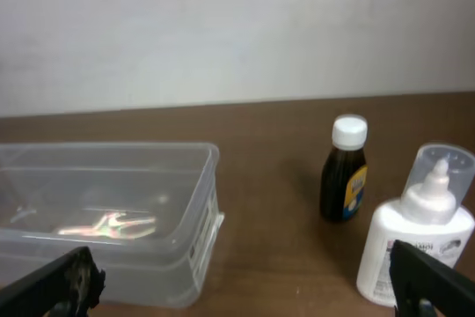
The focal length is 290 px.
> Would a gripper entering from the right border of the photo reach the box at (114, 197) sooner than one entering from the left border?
no
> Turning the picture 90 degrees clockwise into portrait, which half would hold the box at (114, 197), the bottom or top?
top
